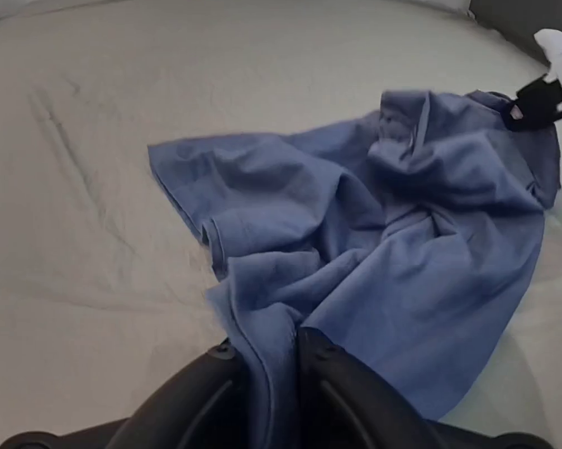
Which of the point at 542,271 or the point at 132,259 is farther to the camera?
the point at 542,271

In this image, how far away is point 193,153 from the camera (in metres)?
0.278

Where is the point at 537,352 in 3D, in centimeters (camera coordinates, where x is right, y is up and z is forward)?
(20.2, -10.7, 18.7)

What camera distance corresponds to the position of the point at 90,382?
0.517 ft

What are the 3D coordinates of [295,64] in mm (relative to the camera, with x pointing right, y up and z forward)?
(23, 242, 440)

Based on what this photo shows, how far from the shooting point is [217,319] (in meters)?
0.197

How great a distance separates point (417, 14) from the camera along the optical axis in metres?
0.854

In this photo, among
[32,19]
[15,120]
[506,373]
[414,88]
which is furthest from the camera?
[32,19]

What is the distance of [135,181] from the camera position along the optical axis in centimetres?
26.2

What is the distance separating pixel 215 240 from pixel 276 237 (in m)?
0.044

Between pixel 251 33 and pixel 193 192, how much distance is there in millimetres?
418

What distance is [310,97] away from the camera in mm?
380

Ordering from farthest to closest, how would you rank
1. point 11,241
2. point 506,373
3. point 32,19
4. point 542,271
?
point 32,19, point 542,271, point 11,241, point 506,373

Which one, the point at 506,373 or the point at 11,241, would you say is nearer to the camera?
the point at 506,373

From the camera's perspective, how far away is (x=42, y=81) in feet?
1.206

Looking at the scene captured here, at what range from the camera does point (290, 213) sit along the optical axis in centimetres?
21.8

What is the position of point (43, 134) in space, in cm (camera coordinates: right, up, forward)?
(-27.6, 9.8, 29.1)

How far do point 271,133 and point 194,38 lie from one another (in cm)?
31.9

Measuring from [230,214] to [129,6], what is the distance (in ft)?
2.568

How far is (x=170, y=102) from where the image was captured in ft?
1.131

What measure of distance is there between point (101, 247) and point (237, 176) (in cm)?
12.1

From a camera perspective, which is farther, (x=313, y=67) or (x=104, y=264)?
(x=313, y=67)

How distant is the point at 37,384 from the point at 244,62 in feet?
1.503
